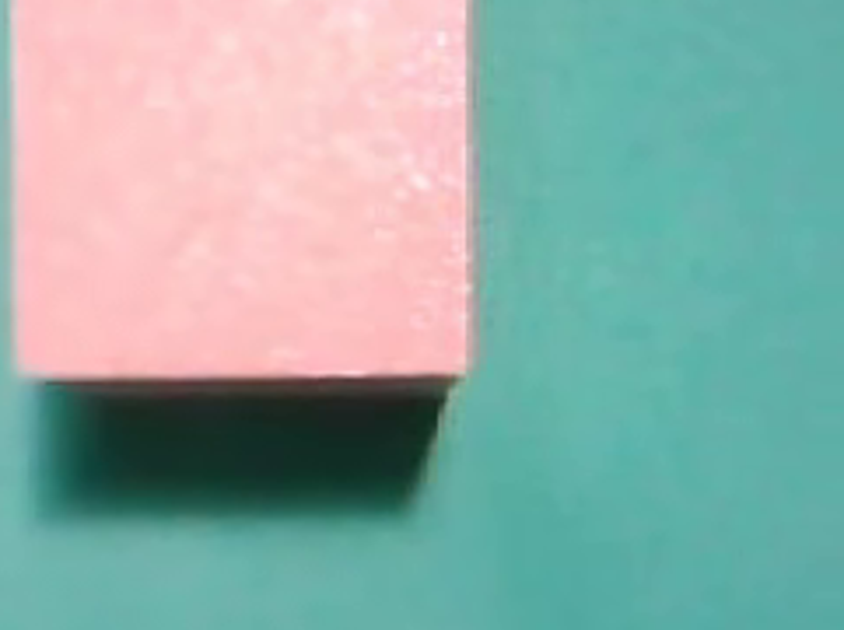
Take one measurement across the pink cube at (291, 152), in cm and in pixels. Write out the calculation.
Physical span ≈ 3.0 cm
Endpoints: (12, 152), (467, 152)
Span in the image = 467 - 12 = 455 px
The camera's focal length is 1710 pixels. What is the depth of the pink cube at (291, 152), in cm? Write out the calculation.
Distance = focal length * physical span / span in the image = 1710 * 3.0 / 455 = 11.3 cm
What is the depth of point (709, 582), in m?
0.14
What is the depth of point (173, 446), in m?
0.14
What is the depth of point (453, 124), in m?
0.11
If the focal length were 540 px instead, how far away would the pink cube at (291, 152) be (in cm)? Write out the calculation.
Distance = focal length * physical span / span in the image = 540 * 3.0 / 455 = 3.6 cm
